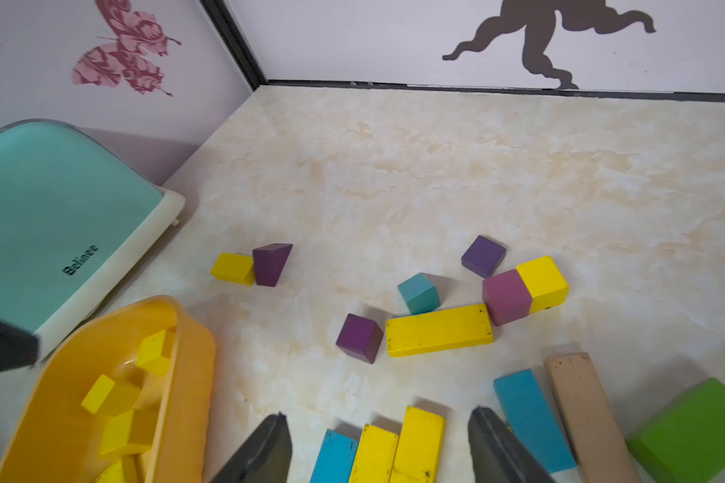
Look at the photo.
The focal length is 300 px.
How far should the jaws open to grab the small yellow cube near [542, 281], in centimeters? It's about 2.9 centimeters across.
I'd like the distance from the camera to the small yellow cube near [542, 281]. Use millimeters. Looks like 245 millimeters.
